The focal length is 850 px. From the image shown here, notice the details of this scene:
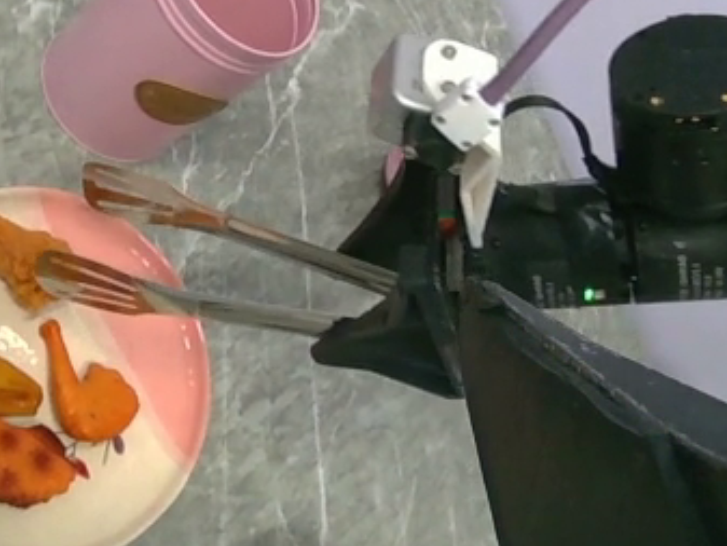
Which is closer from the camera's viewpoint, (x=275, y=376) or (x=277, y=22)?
(x=277, y=22)

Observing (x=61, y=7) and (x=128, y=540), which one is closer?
(x=128, y=540)

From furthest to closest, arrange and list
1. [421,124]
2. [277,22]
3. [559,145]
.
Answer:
[559,145] > [277,22] > [421,124]

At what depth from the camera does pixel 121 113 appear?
0.489 meters

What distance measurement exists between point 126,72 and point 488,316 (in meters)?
0.379

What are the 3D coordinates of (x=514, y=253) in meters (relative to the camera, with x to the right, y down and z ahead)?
(0.063, -0.009, 0.373)

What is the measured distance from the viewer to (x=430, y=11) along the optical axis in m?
0.854

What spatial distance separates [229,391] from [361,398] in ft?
0.387

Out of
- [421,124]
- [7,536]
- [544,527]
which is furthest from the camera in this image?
[7,536]

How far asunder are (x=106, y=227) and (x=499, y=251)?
0.253 metres

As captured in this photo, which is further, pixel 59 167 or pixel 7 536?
pixel 59 167

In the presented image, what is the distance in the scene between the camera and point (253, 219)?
607mm

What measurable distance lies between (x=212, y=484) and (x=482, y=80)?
1.031ft

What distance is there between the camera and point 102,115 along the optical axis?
1.620 feet

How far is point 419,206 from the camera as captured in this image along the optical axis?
1.367 feet

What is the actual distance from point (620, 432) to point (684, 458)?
11 millimetres

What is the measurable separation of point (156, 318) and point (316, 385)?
13.8 centimetres

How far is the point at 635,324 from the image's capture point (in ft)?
3.101

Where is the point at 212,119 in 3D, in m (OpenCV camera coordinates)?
(-0.111, -0.113, 0.609)

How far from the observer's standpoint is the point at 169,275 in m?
0.529

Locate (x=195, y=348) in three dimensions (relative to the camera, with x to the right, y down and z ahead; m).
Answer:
(-0.106, 0.047, 0.528)

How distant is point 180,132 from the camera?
51.6 centimetres

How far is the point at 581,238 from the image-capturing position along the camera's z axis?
36.7cm
